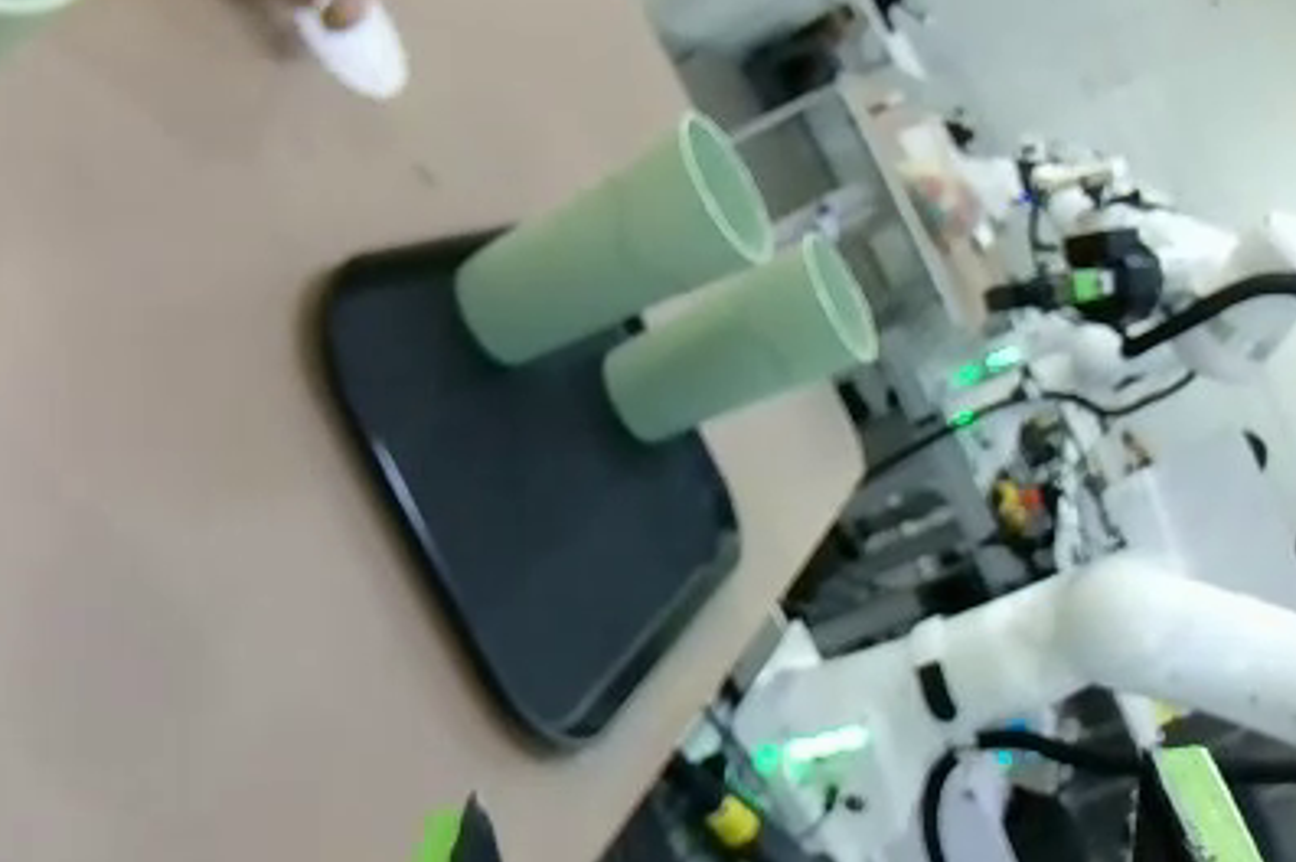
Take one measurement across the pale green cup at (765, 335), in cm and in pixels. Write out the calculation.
Physical size ≈ 17.6 cm
Edge pixels: (616, 411), (861, 288)
Size in pixels = √((861 - 616)² + (411 - 288)²) = 274 px
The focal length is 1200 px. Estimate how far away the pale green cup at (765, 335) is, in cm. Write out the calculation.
Distance = focal length × physical size / size in pixels = 1200 × 17.6 / 274 = 77.1 cm
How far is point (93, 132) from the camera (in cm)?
43.7
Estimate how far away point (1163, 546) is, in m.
2.487
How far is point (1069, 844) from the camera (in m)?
3.167
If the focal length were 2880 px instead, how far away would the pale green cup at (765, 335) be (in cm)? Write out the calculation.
Distance = focal length × physical size / size in pixels = 2880 × 17.6 / 274 = 185.0 cm
